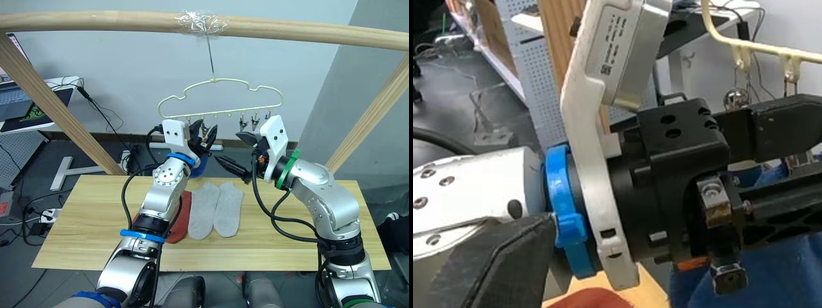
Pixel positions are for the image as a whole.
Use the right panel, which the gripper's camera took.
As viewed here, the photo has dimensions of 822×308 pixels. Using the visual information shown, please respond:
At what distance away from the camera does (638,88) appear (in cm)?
17.3

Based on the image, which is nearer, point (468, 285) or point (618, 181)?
point (468, 285)

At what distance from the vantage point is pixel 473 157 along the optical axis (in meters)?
0.207

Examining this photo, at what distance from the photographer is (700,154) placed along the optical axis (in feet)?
0.561

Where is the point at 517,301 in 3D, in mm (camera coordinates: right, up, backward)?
(-16, -24, -86)

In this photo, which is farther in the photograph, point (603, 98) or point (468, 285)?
point (603, 98)

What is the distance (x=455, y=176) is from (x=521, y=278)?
11.9cm

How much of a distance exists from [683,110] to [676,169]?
3.2cm

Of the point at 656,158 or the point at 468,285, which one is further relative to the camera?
the point at 656,158

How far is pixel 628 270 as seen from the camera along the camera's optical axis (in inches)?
7.29

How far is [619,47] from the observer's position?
16.4cm

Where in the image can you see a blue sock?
[755,303]

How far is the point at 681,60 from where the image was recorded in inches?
44.47

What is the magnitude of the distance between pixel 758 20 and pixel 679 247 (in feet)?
3.465

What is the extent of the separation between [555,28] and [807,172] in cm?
31.6

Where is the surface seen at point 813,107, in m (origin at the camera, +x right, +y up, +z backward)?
(0.086, 0.020, -0.214)

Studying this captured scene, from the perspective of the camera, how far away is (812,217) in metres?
0.177

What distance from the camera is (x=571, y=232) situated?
181mm
